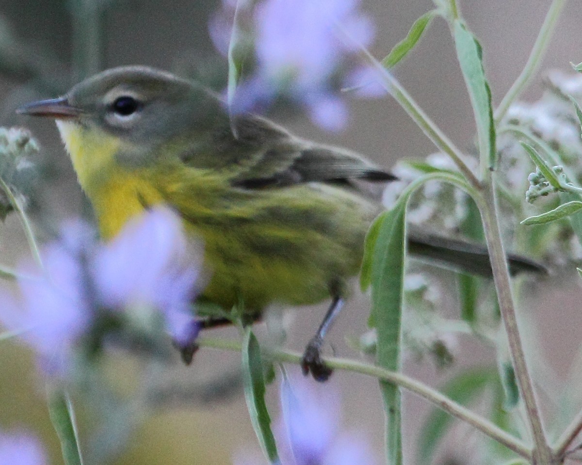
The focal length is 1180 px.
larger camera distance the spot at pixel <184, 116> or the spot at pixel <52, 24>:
The spot at pixel <52, 24>
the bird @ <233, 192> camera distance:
0.296 m
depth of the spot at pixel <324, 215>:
0.307 m
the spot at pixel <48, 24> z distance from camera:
0.406 m
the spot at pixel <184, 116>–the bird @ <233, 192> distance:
0.032 m
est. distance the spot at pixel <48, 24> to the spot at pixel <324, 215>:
0.151 m
